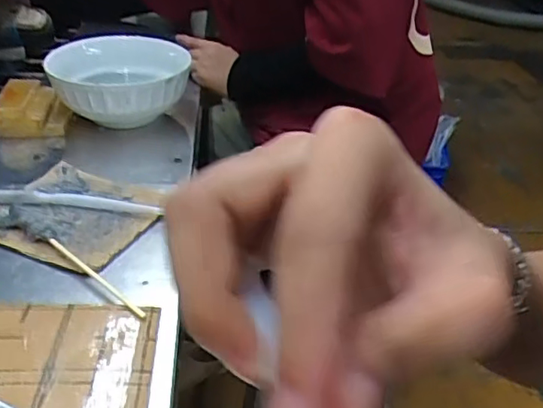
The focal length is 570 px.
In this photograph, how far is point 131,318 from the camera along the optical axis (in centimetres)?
43.8

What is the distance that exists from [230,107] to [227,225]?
35.29 inches

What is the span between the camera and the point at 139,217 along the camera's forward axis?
55.8 cm

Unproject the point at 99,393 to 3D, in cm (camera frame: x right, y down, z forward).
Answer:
(-11.3, 12.4, 37.6)

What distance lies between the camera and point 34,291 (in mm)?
474

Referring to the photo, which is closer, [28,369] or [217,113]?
[28,369]

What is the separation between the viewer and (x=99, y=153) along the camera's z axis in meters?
0.690

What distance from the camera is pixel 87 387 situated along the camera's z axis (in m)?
0.381

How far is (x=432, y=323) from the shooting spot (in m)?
0.138

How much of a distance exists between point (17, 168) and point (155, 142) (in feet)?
0.530

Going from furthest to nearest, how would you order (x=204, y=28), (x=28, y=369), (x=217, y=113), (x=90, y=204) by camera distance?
(x=204, y=28)
(x=217, y=113)
(x=90, y=204)
(x=28, y=369)

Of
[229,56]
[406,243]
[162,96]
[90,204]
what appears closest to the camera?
[406,243]

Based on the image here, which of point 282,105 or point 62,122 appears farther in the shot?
point 282,105

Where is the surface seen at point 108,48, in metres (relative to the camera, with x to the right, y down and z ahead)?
(-0.222, -0.212, 0.781)

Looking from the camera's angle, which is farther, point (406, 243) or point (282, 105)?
point (282, 105)

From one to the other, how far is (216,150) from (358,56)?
14.33 inches

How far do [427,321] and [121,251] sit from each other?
416 mm

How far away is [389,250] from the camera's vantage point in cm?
16.3

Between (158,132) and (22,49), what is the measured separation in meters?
0.420

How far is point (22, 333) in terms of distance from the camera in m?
0.419

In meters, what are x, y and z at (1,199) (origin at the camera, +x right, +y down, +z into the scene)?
(-0.264, -0.005, 0.560)

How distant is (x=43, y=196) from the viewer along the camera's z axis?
1.845ft

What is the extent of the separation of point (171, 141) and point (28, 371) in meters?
0.368
